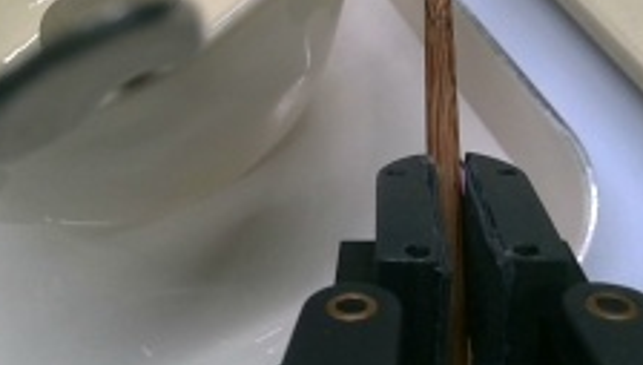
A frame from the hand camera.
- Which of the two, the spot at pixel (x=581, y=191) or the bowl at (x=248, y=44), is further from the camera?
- the spot at pixel (x=581, y=191)
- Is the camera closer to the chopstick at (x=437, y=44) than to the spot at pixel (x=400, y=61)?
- yes
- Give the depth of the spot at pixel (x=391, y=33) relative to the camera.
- 17.3 cm
